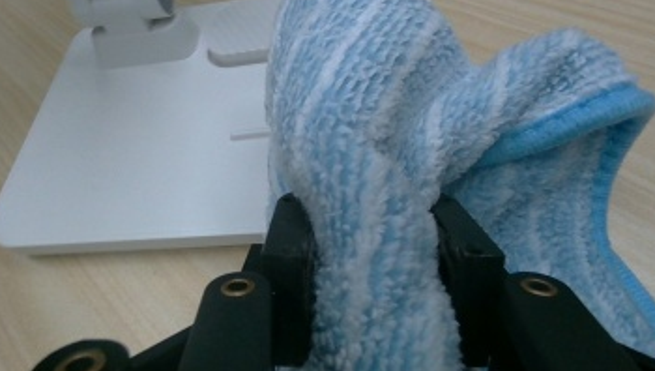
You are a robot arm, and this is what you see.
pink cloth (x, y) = not visible
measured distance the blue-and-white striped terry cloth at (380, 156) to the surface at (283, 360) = 1.6 inches
